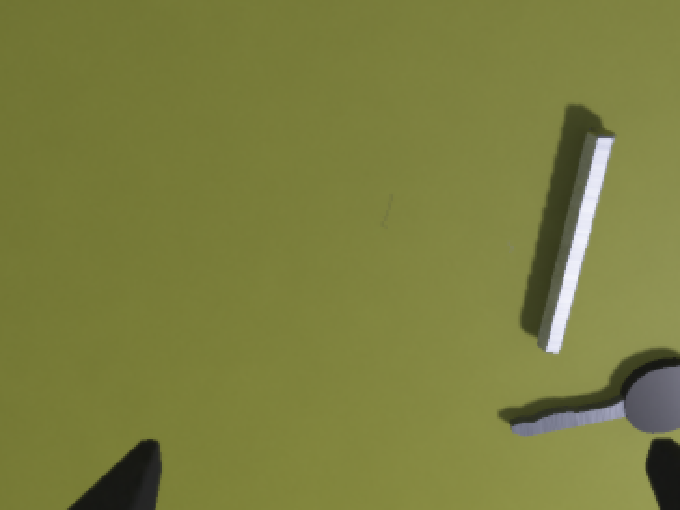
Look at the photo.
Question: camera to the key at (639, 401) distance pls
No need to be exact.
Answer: 217 millimetres.

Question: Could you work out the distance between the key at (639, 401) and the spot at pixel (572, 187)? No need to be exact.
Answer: 66 millimetres.

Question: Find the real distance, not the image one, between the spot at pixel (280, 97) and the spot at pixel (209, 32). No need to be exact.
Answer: 20 millimetres.

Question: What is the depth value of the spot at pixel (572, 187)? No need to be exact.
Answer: 190 millimetres.

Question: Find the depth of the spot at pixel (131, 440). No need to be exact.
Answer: 219 millimetres.

